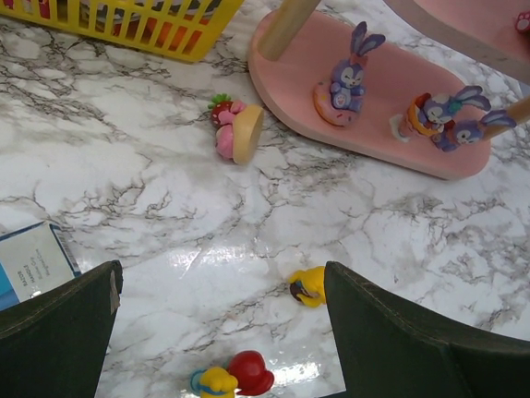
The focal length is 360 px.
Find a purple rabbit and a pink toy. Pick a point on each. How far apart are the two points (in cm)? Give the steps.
Purple rabbit: at (348, 90), depth ≈ 40.7 cm
Pink toy: at (338, 105), depth ≈ 39.7 cm
Gap across the image ≈ 2.6 cm
Depth gap = 40.7 - 39.7 = 1.0 cm
Distance = sqrt(gap across the image^2 + depth gap^2) = sqrt(2.6^2 + 1.0^2) = 2.8 cm
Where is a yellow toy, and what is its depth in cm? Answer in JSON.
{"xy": [307, 283], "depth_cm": 34.5}
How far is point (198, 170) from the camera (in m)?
0.375
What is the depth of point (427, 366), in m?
0.069
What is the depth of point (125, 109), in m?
0.360
